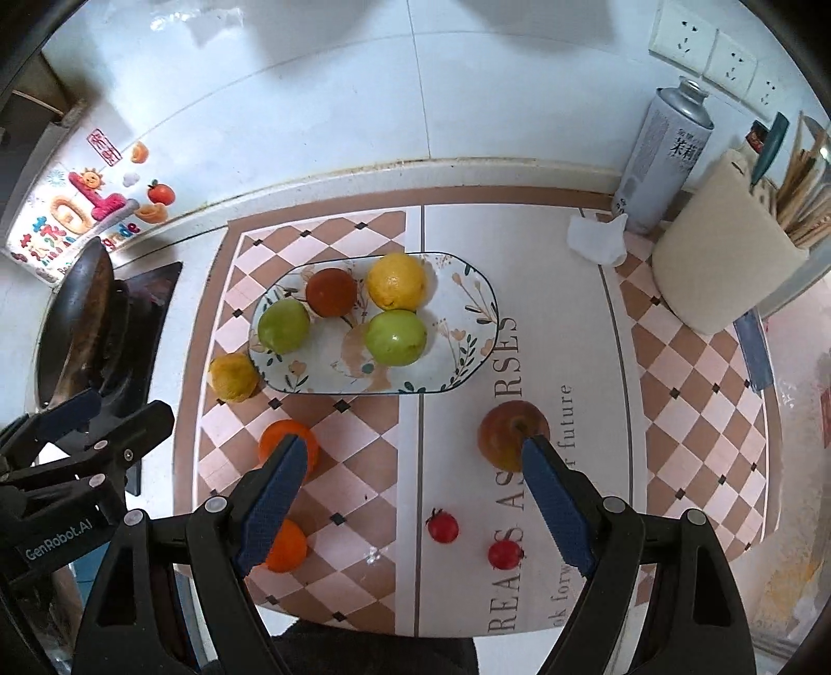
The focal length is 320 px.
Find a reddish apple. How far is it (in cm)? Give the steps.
Pixel: (512, 431)
Endpoints: (488, 461), (534, 405)
Span in the image = sqrt((534 - 488)**2 + (461 - 405)**2) = 72 px
Physical span ~ 6.2 cm
Depth = focal length * physical span / span in the image = 320 * 6.2 / 72 = 27.6 cm
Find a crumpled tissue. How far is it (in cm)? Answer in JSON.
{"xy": [595, 240], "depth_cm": 35.1}
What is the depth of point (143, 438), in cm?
9.8
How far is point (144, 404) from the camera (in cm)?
36.7
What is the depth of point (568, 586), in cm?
24.0
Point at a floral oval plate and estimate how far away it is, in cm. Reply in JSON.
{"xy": [468, 359], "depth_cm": 31.7}
